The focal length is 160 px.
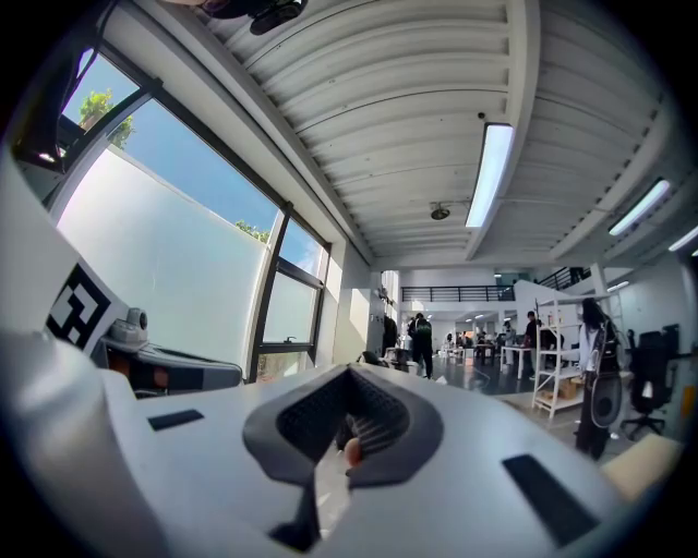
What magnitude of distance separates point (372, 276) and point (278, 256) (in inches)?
87.87

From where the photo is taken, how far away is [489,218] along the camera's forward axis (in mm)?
1488

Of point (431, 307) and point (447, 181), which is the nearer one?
point (447, 181)

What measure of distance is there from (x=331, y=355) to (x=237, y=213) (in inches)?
69.83

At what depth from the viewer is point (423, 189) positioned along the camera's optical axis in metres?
1.576

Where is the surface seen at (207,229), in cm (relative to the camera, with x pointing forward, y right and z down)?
(92.8, -103.3, -37.1)

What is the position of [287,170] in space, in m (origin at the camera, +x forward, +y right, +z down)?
(1.205, -0.555, -0.951)

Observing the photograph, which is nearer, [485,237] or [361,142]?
[361,142]

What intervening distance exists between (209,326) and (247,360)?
422 millimetres

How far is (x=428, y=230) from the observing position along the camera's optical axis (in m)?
2.253

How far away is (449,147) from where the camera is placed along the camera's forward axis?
106.3 cm

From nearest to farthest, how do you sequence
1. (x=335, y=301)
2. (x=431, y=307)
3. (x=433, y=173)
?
(x=433, y=173) < (x=335, y=301) < (x=431, y=307)

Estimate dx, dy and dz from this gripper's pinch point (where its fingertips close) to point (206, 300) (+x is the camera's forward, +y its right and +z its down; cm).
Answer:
(83.1, -102.0, 8.4)

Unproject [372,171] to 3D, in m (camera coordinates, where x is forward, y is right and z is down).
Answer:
(1.457, 0.204, -1.092)

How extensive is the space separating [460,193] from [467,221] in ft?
1.172

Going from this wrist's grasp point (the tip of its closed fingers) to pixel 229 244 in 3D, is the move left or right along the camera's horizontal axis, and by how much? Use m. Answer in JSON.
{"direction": "left", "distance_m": 0.950}

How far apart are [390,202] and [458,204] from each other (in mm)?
832

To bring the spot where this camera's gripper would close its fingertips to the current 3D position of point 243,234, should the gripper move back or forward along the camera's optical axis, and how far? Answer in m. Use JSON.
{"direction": "forward", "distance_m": 1.102}

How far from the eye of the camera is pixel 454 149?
1.073 meters

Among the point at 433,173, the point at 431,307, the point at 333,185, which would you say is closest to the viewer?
the point at 433,173

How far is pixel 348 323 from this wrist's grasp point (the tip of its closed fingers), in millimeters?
1869

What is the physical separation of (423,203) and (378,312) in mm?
1514

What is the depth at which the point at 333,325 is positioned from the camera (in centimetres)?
197.4

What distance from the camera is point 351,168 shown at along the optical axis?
56.99 inches

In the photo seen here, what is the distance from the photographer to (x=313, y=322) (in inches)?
79.09

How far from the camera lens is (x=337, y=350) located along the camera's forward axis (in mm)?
1859

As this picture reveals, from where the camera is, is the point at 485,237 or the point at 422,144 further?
the point at 485,237
